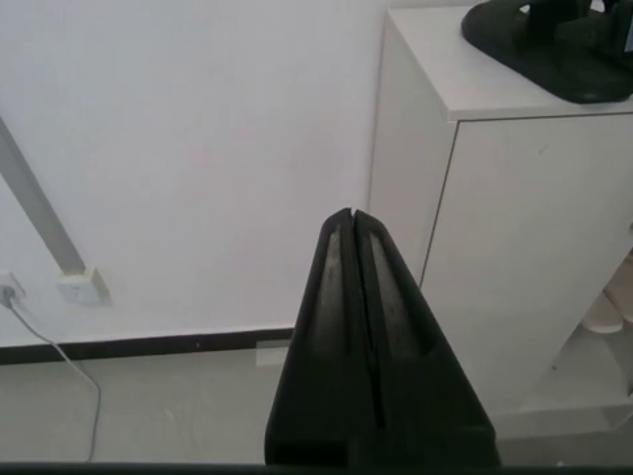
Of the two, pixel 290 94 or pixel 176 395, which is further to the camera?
pixel 176 395

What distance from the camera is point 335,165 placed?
0.77 m

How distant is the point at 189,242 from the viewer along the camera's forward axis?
0.86 metres

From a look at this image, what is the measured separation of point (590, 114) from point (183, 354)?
3.321ft

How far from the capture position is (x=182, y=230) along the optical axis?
2.761ft

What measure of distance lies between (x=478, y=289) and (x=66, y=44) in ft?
2.16

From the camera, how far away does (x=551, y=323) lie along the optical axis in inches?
25.31

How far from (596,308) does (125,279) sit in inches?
36.25

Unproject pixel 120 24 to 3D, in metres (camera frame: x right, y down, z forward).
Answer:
(-0.271, -0.294, 0.593)

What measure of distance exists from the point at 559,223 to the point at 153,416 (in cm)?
94.0

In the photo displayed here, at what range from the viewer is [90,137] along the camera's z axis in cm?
69.8

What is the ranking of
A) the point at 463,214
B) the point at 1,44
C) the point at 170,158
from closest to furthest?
the point at 463,214 → the point at 1,44 → the point at 170,158

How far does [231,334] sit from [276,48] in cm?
69.8

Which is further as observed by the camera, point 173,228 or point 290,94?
point 173,228

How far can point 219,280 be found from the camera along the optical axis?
37.26 inches

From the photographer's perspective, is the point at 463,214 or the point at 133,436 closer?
the point at 463,214

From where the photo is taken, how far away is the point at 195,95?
0.67 metres

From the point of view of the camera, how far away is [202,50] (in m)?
0.62

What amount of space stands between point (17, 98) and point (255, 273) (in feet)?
1.71

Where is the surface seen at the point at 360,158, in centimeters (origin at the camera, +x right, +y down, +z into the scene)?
(7.6, -13.8, 76.5)

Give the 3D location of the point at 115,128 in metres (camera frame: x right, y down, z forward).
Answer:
(-0.325, -0.175, 0.692)

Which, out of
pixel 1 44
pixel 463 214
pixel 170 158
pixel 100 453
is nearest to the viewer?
pixel 463 214

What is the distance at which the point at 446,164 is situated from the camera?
0.41 m
